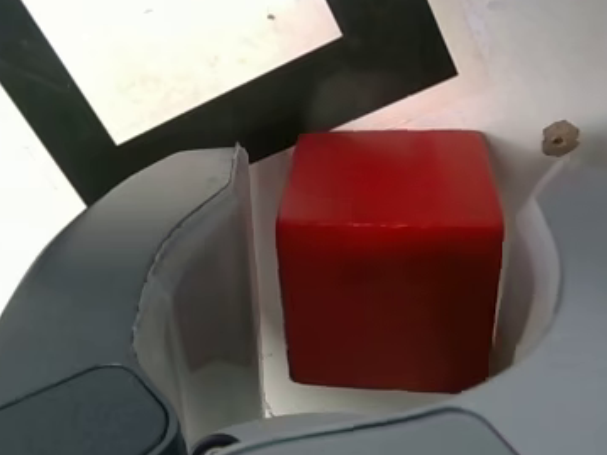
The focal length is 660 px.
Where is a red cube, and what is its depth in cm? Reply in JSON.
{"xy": [389, 256], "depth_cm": 11.5}
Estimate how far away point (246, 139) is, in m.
0.16
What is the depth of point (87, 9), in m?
0.15
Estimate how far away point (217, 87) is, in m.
0.15
